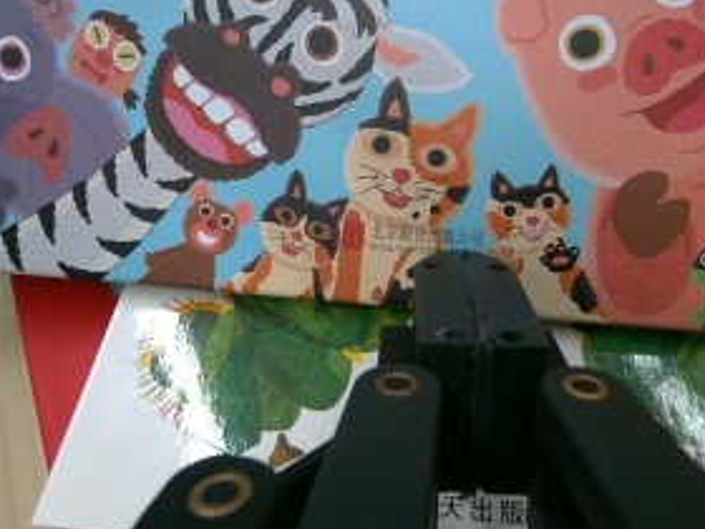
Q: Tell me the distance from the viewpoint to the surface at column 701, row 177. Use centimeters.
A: 9.0 centimeters.
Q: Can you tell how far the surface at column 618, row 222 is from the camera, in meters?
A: 0.095 meters.
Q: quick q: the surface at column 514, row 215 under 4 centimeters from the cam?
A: No.
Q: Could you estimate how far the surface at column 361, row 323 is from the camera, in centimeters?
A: 12.0 centimeters.
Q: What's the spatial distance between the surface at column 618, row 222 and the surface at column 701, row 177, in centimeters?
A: 1.6 centimeters.
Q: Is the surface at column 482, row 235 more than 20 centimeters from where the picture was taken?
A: No.
